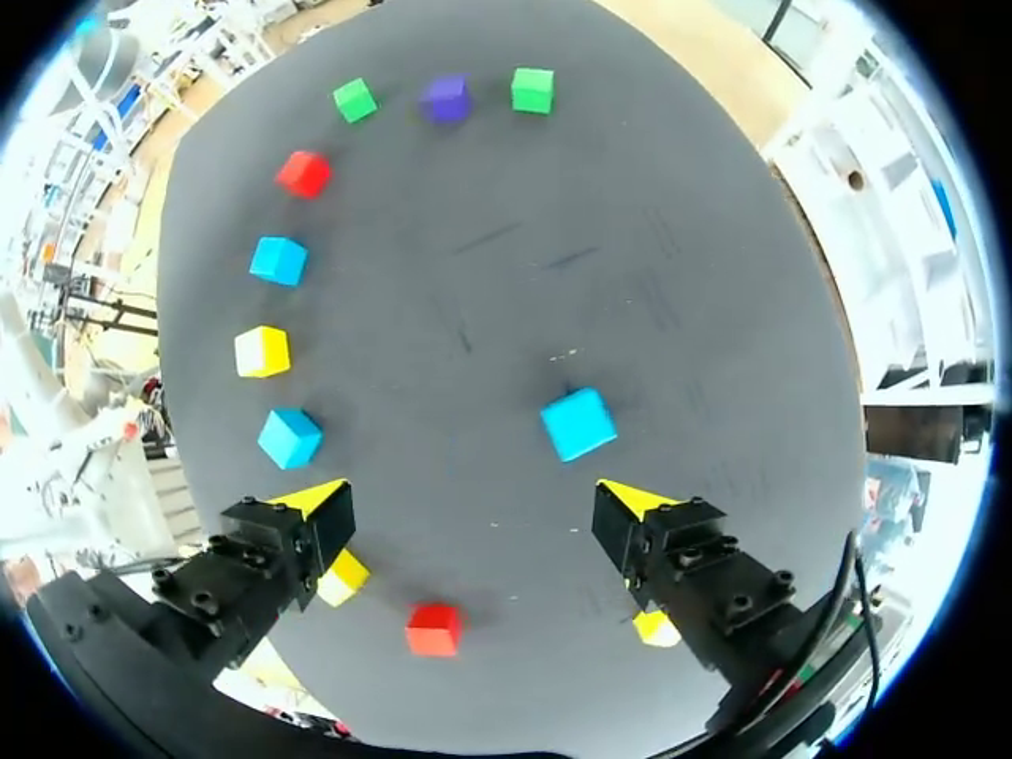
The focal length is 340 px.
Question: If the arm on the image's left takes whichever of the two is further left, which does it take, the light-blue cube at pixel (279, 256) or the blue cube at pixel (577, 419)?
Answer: the light-blue cube

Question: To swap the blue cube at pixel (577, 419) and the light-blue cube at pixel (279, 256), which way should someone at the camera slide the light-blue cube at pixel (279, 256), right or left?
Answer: right

